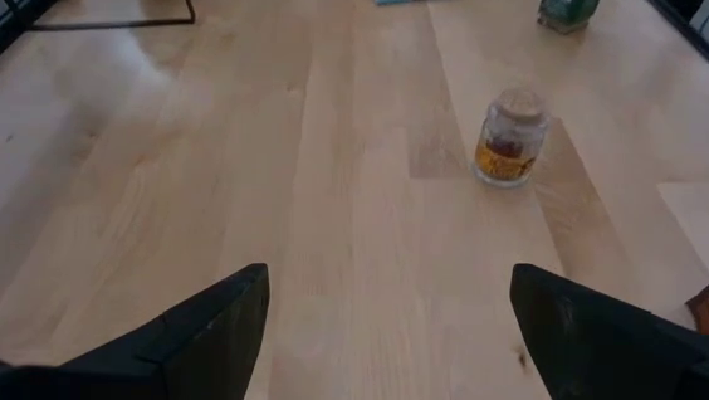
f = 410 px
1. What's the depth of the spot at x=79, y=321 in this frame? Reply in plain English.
Looks like 22.9 cm.
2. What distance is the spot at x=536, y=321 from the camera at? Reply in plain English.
Estimated at 9.4 cm.
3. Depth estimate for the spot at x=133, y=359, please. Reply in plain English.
6.0 cm, roughly.
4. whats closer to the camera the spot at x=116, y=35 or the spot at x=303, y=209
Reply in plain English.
The spot at x=303, y=209 is nearer the lens.
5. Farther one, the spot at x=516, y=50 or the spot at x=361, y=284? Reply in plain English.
I think the spot at x=516, y=50.
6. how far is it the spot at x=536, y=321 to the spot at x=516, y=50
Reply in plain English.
I get 37.0 cm.
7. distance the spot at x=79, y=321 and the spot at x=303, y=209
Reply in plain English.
Approximately 14.6 cm.
